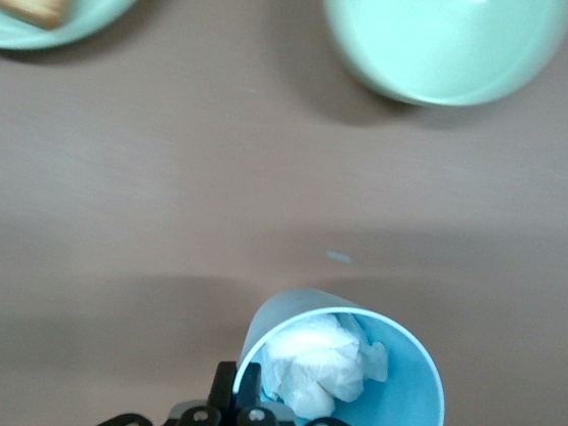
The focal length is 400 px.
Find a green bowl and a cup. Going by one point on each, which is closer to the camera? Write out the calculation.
Green bowl: pixel (420, 51), depth ≈ 25.9 cm
Cup: pixel (399, 410), depth ≈ 17.3 cm
Comparison: 17.3 < 25.9
Closer to the camera: cup
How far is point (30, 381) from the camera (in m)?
0.275
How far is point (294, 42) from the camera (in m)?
0.262
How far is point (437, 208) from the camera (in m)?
0.282
